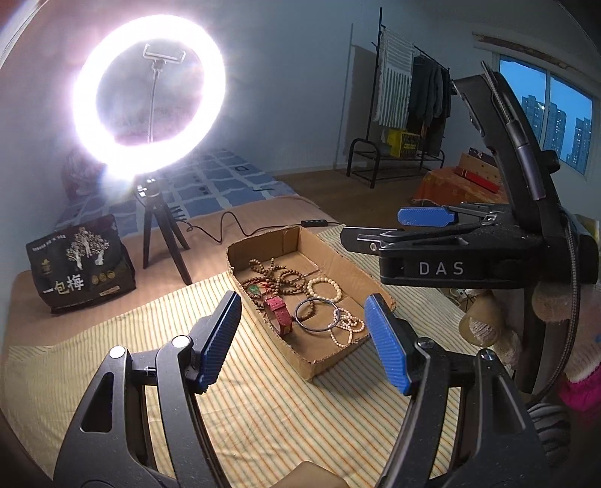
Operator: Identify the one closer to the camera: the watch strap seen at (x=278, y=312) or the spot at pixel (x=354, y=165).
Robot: The watch strap seen at (x=278, y=312).
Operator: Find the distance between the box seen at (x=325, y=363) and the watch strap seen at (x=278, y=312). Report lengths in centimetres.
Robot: roughly 9.2 centimetres
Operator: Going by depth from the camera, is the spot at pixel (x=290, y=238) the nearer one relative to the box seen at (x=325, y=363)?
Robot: no
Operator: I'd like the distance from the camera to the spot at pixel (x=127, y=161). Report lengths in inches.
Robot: I'd say 10.7 inches.
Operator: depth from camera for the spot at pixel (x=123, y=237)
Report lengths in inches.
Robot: Maybe 19.7 inches.
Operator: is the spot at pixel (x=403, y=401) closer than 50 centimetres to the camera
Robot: yes
